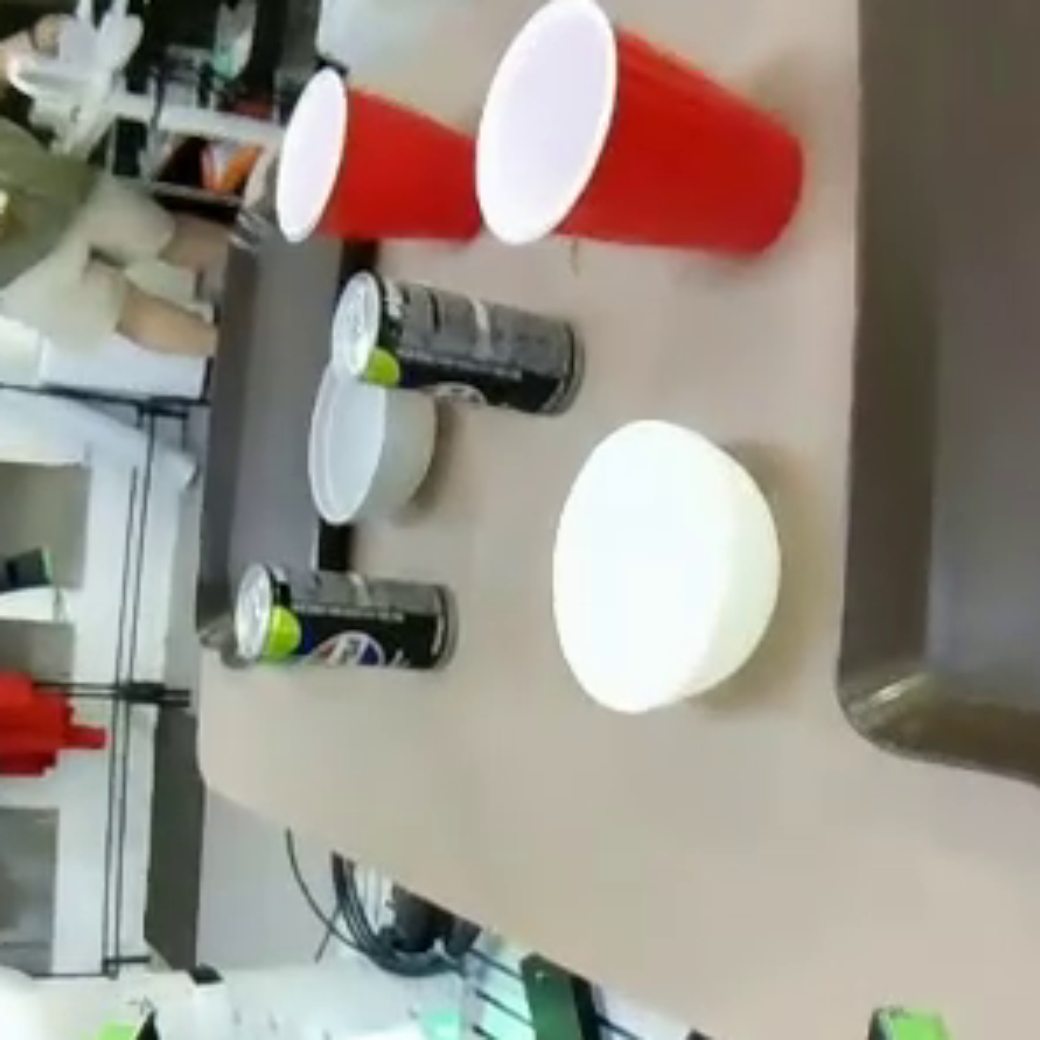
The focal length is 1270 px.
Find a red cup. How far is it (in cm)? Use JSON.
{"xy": [607, 141], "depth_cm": 41.4}
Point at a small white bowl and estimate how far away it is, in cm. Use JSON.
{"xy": [365, 432], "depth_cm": 74.5}
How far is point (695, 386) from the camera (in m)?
0.534
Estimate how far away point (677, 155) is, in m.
0.436
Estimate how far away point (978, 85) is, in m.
0.388
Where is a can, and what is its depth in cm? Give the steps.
Position in the image: (428, 341)
Edges: (333, 320), (579, 376)
Size in the image = √((579 − 333)² + (376 − 320)²) = 252 px
Real size ≈ 12.3 cm
Depth = focal length × real size / size in the image = 1270 × 12.3 / 252 = 62.0 cm
